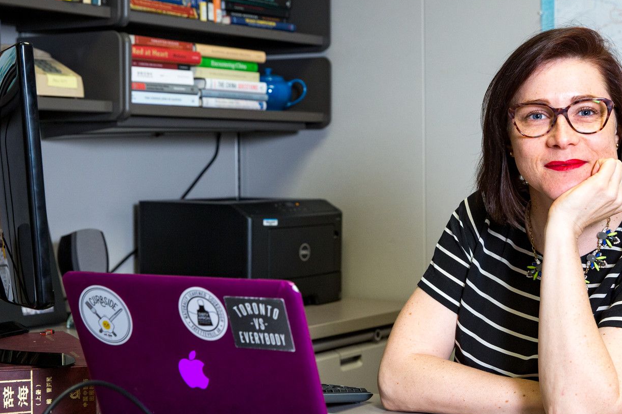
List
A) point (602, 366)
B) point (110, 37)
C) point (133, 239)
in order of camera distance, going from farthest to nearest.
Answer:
point (133, 239) > point (110, 37) > point (602, 366)

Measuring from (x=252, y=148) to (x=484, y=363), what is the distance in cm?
179

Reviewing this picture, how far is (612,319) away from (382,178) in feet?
5.44

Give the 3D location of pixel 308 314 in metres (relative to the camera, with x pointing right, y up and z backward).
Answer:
(-0.01, -0.30, -2.60)

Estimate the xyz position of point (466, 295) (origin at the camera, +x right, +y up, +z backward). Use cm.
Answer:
(26, -15, -157)

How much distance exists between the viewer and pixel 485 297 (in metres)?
1.56

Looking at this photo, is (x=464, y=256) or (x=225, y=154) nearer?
(x=464, y=256)

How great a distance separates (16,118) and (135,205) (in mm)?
1731

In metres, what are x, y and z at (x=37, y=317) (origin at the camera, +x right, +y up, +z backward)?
(-0.65, -0.26, -2.30)

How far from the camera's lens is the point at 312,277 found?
9.00 ft

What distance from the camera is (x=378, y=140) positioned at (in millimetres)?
2890

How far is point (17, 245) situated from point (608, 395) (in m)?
0.77

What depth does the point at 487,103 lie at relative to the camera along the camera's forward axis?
5.35 feet

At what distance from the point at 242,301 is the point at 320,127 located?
2115mm

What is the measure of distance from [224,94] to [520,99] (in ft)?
4.35

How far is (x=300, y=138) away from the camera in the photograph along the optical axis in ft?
10.1

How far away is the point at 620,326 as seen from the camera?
4.12 ft

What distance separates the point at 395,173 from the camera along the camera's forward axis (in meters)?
2.86

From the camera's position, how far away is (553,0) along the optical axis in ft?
8.28

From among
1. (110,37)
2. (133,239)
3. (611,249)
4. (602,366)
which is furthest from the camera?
(133,239)

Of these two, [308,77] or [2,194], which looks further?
[308,77]

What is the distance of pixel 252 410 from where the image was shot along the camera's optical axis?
0.98 m
